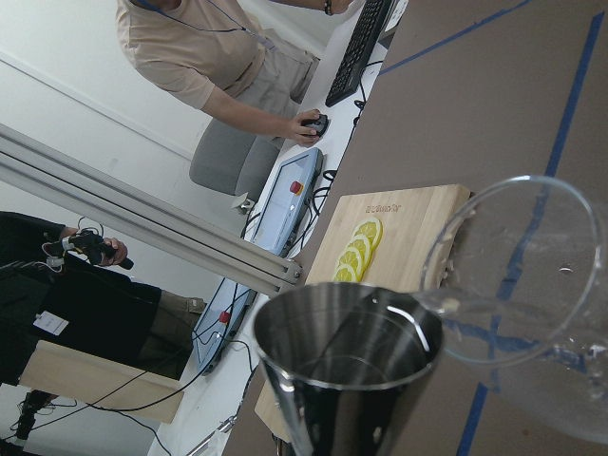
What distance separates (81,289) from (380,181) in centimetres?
121.7

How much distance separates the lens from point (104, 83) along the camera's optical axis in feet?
7.732

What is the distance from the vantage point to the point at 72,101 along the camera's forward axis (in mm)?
2293

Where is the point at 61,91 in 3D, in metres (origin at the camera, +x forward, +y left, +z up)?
(2.266, 1.251, 0.715)

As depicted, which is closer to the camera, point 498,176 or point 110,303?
point 498,176

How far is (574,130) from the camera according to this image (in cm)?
37.7

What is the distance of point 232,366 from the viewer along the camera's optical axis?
1.031 meters

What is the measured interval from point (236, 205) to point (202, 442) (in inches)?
52.33

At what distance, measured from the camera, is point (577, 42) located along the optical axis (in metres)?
0.417

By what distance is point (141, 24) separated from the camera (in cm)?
124.8

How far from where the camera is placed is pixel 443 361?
38.9cm

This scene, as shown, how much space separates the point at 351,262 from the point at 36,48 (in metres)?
2.394

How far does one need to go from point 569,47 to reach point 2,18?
260.4cm

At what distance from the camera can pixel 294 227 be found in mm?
1027

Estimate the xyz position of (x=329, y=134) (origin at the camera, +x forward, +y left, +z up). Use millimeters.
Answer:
(1146, -64, 249)

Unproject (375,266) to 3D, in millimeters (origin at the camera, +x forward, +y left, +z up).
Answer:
(508, -82, -41)

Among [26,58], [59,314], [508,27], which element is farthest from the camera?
[26,58]

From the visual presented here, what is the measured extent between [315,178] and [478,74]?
1.866ft

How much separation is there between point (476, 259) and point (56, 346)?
1228 mm

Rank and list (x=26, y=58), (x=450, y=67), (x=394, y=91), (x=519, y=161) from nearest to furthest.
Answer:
1. (x=519, y=161)
2. (x=450, y=67)
3. (x=394, y=91)
4. (x=26, y=58)

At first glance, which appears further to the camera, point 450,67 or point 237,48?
point 237,48

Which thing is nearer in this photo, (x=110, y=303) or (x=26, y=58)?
(x=110, y=303)

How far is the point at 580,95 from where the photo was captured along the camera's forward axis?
387mm
